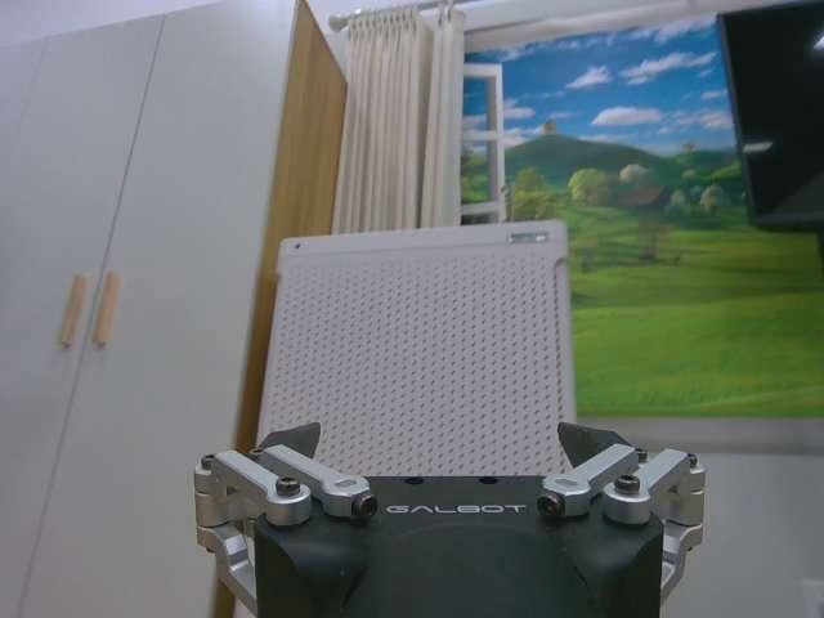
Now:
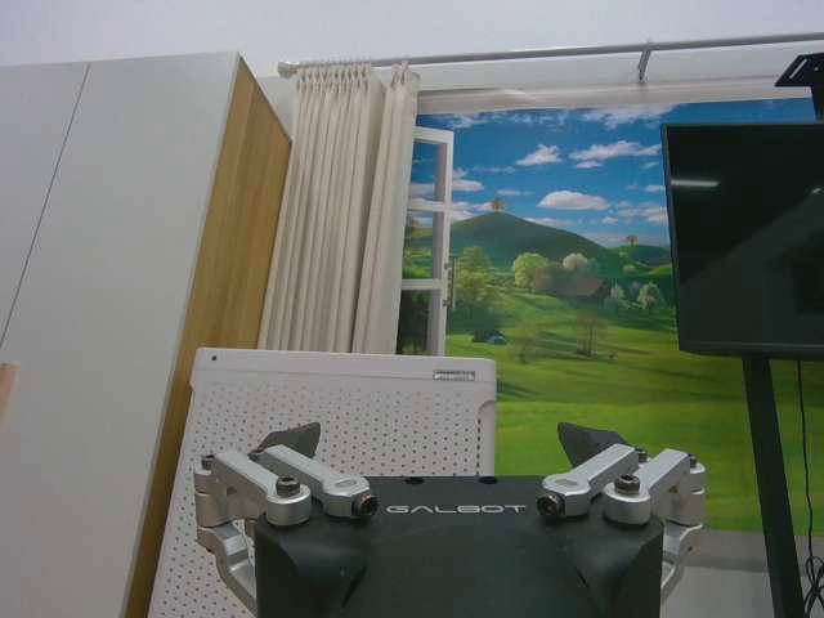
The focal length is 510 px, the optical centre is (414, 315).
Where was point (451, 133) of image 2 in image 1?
[499, 66]
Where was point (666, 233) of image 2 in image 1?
[726, 133]
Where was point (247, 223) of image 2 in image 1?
[314, 149]
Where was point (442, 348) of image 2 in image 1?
hidden
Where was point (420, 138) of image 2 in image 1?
[469, 74]
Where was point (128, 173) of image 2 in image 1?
[205, 103]
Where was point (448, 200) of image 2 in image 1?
[501, 128]
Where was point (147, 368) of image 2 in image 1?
[235, 266]
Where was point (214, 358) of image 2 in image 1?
[297, 246]
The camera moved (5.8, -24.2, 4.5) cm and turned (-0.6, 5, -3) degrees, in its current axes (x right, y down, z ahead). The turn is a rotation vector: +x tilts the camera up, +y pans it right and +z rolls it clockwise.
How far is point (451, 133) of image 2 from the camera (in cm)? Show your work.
Match in image 1: (499, 66)
Lens distortion: small
With the camera's turn undone = (499, 66) rotated by (0.6, -5, 3) degrees = (467, 66)
Shift in y = 66 - 133 = -67 px
Pixels from centre = 66 - 315 = -249 px
Depth = (focal length * move down - pixels from centre * move ahead) / shift = (510 * (-24.2) - (-249) * 4.5) / (-67) = (-12342 - (-1120.5)) / (-67) = -11221.5 / (-67) = 167.5 cm
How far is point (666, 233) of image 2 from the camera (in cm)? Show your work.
Match in image 1: (726, 133)
Lens distortion: small
With the camera's turn undone = (726, 133) rotated by (0.6, -5, 3) degrees = (677, 151)
Shift in y = 151 - 233 = -82 px
Pixels from centre = 151 - 315 = -164 px
Depth = (focal length * move down - pixels from centre * move ahead) / shift = (510 * (-24.2) - (-164) * 4.5) / (-82) = (-12342 - (-738)) / (-82) = -11604 / (-82) = 141.5 cm
